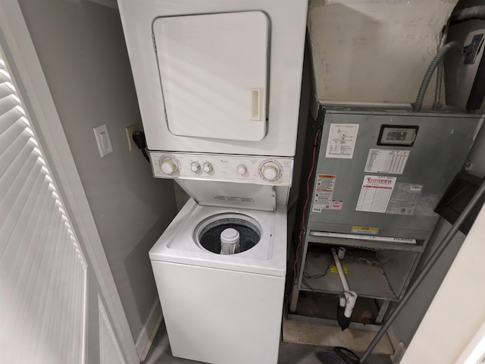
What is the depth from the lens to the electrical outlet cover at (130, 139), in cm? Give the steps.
Edges: (132, 124), (137, 148)
True span across the view: about 14.3 cm
Span in the image = sqrt((137 - 132)^2 + (148 - 124)^2) = 25 px
Focal length: about 240 px
Depth = focal length * true span / span in the image = 240 * 14.3 / 25 = 137.3 cm
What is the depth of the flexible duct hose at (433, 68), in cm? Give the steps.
Edges: (460, 44), (412, 108)
True span across the view: about 34.7 cm
Span in the image = sqrt((460 - 412)^2 + (108 - 44)^2) = 80 px
Depth = focal length * true span / span in the image = 240 * 34.7 / 80 = 104.1 cm
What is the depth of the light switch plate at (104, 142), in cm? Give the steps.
Edges: (99, 125), (107, 154)
True span across the view: about 14.8 cm
Span in the image = sqrt((107 - 99)^2 + (154 - 125)^2) = 30 px
Depth = focal length * true span / span in the image = 240 * 14.8 / 30 = 118.4 cm
